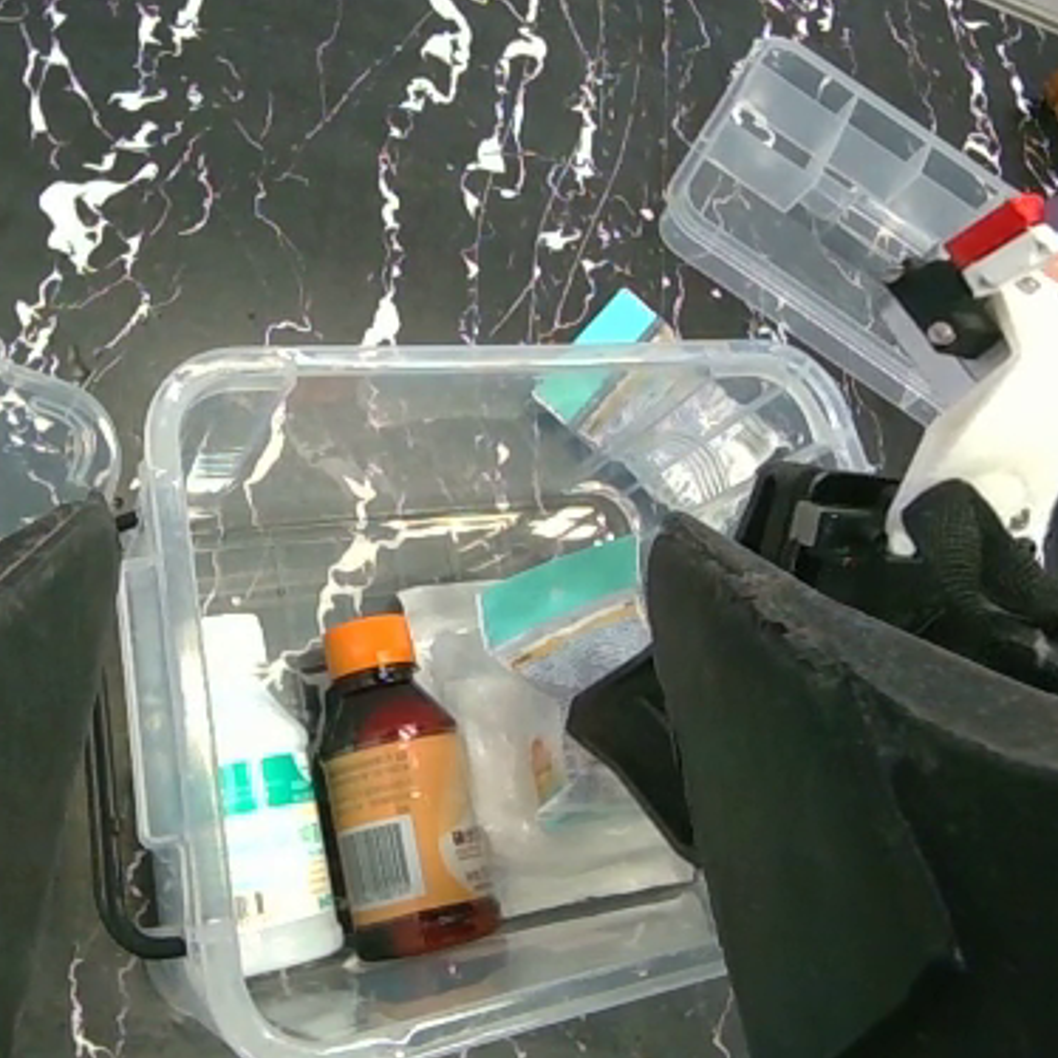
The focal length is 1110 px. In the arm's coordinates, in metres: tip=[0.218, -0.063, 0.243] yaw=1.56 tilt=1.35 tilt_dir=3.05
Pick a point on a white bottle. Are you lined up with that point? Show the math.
White bottle: pixel (287, 920)
Spot straight below the gripper: (211, 698)
Offset right in the image ≈ 0.038 m
Offset up in the image ≈ -0.043 m
Image right, in the arm's axes = (cos(yaw), sin(yaw)) = (cos(1.56), sin(1.56)) = (0.011, 1.000)
Image up, in the arm's axes = (-sin(yaw), cos(yaw)) = (-1.000, 0.011)
Move = offset right × image right + offset up × image up = 0.038 × (0.011, 1.000) + (-0.043) × (-1.000, 0.011) = (0.043, 0.038) m
Goal = tip + move = (0.218, -0.063) + (0.043, 0.038) = (0.261, -0.025) m
Distance to move = √(0.043² + 0.038²) = 0.057 m
Lined up (within 0.02 m)? 0.057 ≥ 0.02, so no
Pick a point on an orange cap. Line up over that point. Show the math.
Orange cap: pixel (369, 643)
Spot straight below the gripper: (211, 698)
Offset right in the image ≈ 0.064 m
Offset up in the image ≈ 0.038 m
Image right, in the arm's axes = (cos(yaw), sin(yaw)) = (cos(1.56), sin(1.56)) = (0.011, 1.000)
Image up, in the arm's axes = (-sin(yaw), cos(yaw)) = (-1.000, 0.011)
Move = offset right × image right + offset up × image up = 0.064 × (0.011, 1.000) + 0.038 × (-1.000, 0.011) = (-0.037, 0.064) m
Goal = tip + move = (0.218, -0.063) + (-0.037, 0.064) = (0.181, 0.001) m
Distance to move = √((-0.037)² + 0.064²) = 0.074 m
Lined up before the move (within 0.02 m)? 0.074 ≥ 0.02, so no
